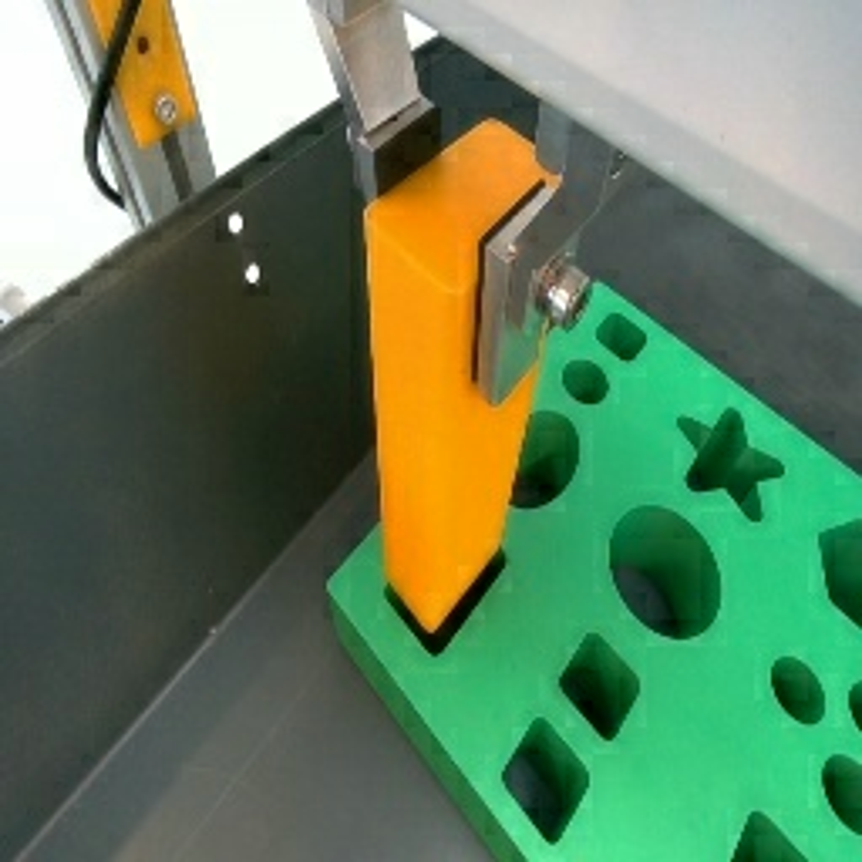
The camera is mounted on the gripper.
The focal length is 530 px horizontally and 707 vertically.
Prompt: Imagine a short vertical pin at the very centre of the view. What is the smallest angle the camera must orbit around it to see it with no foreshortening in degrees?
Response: 53°

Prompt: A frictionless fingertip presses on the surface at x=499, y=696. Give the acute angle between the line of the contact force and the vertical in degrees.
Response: 1°

